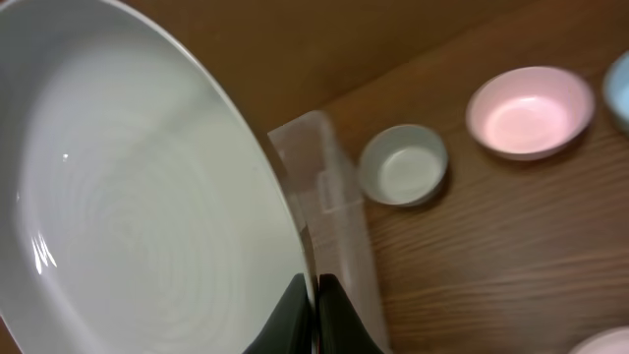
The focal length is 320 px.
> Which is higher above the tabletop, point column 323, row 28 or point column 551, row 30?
Point column 323, row 28
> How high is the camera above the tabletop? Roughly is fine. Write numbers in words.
Forty-three centimetres
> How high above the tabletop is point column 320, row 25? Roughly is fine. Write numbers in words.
Fifteen centimetres
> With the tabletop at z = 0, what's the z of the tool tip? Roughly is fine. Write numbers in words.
Thirty-five centimetres
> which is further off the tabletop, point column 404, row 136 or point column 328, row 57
Point column 328, row 57
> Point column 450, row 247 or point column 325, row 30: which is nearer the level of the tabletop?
Point column 450, row 247
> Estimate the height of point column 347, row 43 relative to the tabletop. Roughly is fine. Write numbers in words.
Ten centimetres
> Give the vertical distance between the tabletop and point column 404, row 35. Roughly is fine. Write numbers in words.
Six centimetres
